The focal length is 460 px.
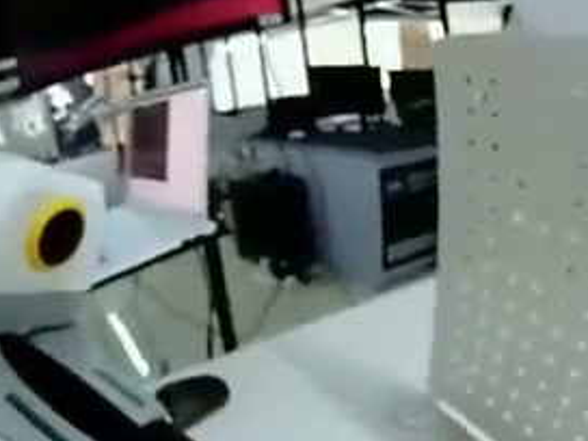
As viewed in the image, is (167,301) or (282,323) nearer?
(282,323)

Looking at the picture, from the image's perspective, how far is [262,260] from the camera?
2822mm

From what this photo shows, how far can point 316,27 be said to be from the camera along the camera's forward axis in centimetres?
496.6

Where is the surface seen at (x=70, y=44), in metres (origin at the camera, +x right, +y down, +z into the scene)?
(-0.386, -0.344, 0.727)

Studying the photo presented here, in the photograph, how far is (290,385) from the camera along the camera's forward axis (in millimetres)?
515

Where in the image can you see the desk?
(401, 416)

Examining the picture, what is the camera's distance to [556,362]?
31.4 cm

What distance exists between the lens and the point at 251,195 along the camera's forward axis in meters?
2.742

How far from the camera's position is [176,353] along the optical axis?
216.7 cm

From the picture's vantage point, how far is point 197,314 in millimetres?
2457

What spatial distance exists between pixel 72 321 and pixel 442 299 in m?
0.351

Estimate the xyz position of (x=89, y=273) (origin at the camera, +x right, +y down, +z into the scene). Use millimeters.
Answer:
(-82, 19, 172)

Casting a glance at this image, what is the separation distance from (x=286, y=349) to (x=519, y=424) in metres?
0.326

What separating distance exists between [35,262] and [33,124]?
17.743 feet

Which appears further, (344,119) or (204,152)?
(344,119)

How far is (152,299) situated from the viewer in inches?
105.45

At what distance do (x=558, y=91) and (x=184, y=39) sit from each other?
0.526 meters

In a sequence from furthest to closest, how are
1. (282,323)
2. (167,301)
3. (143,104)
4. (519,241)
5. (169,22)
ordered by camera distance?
1. (167,301)
2. (282,323)
3. (143,104)
4. (169,22)
5. (519,241)
